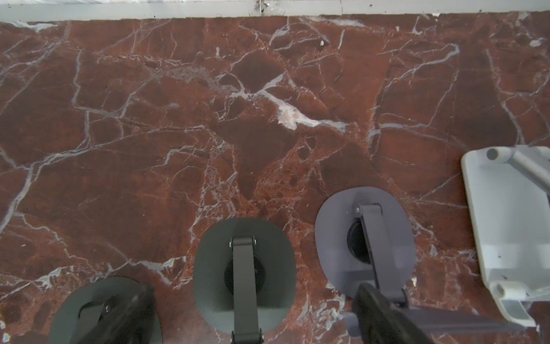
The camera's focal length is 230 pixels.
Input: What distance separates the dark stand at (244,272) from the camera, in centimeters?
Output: Roughly 16.1cm.
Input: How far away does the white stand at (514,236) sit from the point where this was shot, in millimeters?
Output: Roughly 210mm.
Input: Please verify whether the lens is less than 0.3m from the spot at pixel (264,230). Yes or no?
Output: Yes.
